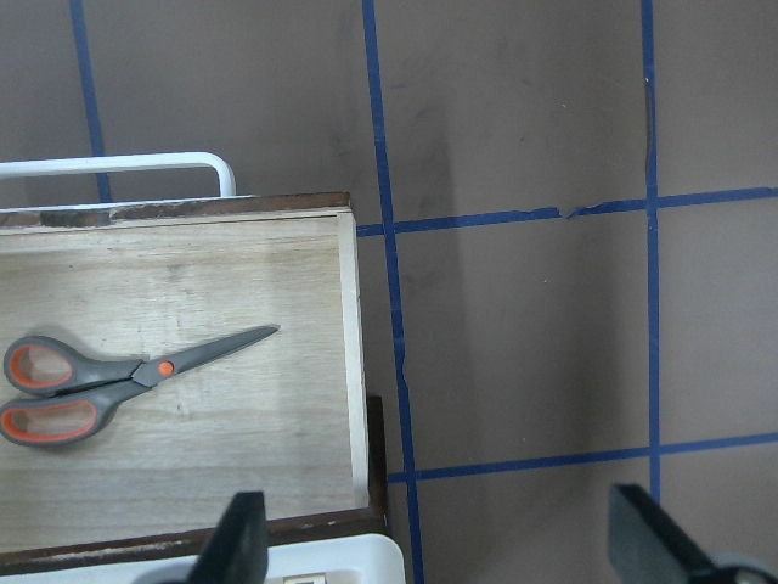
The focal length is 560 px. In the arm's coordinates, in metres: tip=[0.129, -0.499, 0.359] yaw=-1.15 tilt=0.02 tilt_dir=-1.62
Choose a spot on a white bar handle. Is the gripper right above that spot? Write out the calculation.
White bar handle: at (172, 158)
Spot straight below the gripper: (399, 316)
Gap right in the image: about -0.147 m
Gap up in the image: about 0.126 m
Image right, in the arm's axes = (cos(yaw), sin(yaw)) = (cos(-1.15), sin(-1.15)) = (0.408, -0.913)
Image up, in the arm's axes = (-sin(yaw), cos(yaw)) = (0.913, 0.408)
Move = gap right * image right + gap up * image up = -0.147 * (0.408, -0.913) + 0.126 * (0.913, 0.408) = (0.055, 0.186) m
New position = tip + move = (0.129, -0.499) + (0.055, 0.186) = (0.184, -0.313) m
Distance to move = sqrt(0.055^2 + 0.186^2) = 0.194 m
Lined up (within 0.02 m)? 0.194 >= 0.02, so no
